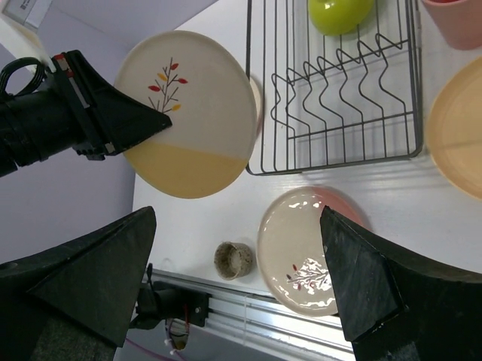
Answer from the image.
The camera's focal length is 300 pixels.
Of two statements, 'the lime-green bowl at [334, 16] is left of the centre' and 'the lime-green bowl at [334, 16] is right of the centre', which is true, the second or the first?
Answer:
the second
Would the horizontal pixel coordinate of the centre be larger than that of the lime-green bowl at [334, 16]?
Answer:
no
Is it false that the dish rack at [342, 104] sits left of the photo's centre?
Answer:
yes
